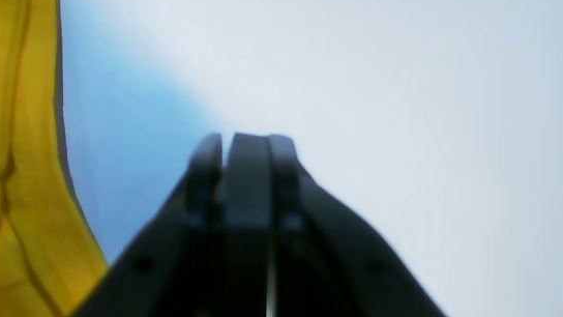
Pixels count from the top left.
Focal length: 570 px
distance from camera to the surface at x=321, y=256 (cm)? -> 8.7 centimetres.
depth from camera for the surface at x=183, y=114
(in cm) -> 18.7 centimetres.
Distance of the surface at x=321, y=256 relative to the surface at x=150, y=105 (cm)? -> 11.4 centimetres.
